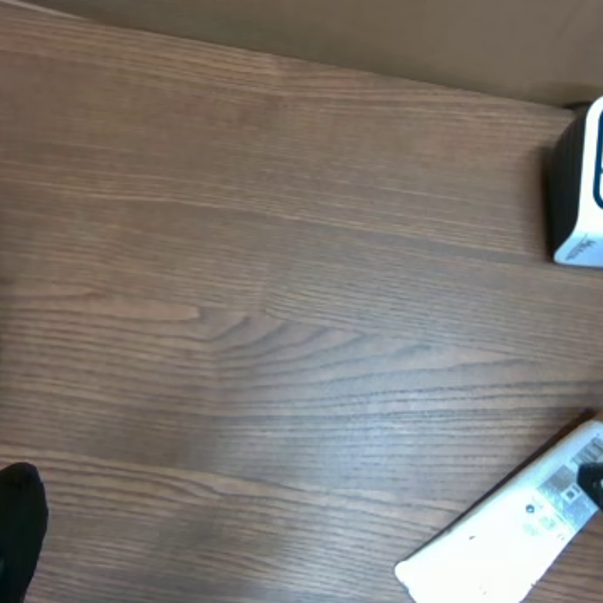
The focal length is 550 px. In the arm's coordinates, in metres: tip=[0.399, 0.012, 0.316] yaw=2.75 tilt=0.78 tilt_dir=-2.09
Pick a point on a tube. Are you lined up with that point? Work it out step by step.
Tube: pixel (521, 520)
Spot straight below the gripper: (265, 482)
Gap right in the image ≈ 0.183 m
Gap up in the image ≈ -0.024 m
Image right, in the arm's axes = (cos(yaw), sin(yaw)) = (cos(2.75), sin(2.75)) = (-0.924, 0.382)
Image up, in the arm's axes = (-sin(yaw), cos(yaw)) = (-0.382, -0.924)
Move = gap right × image right + gap up × image up = 0.183 × (-0.924, 0.382) + (-0.024) × (-0.382, -0.924) = (-0.160, 0.092) m
Target = tip + move = (0.399, 0.012) + (-0.160, 0.092) = (0.239, 0.104) m
Length of the move = √((-0.160)² + 0.092²) = 0.185 m
Lined up (within 0.02 m)? 0.185 ≥ 0.02, so no
